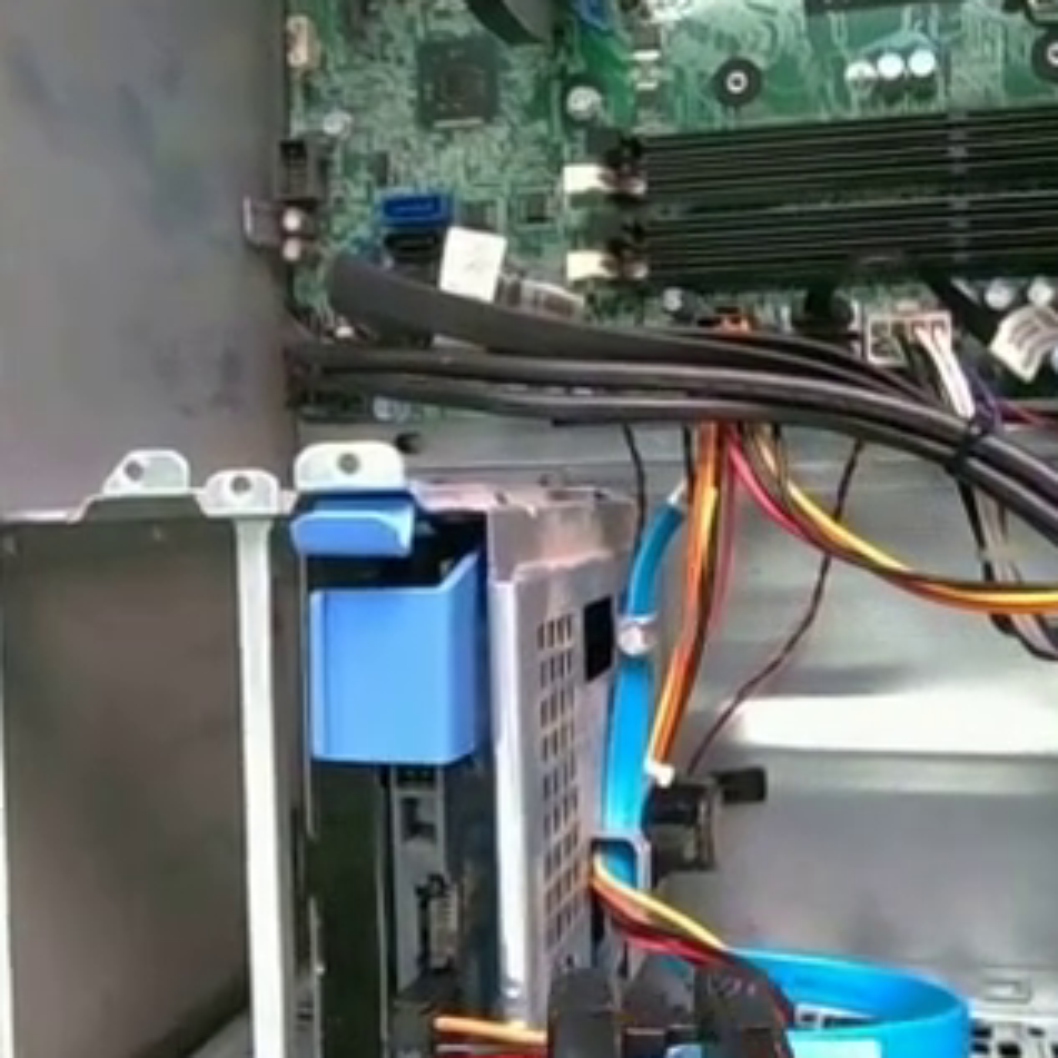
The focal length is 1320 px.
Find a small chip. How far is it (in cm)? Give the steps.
Position in the image: (458, 71)
Edge pixels: (458, 41), (458, 125)
Size in pixels = 125 − 41 = 84 px
Physical size ≈ 2.2 cm
Distance = focal length × physical size / size in pixels = 1320 × 2.2 / 84 = 34.6 cm
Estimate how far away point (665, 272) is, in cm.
32.0
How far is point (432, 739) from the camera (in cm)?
19.6
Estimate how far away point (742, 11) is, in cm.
32.3
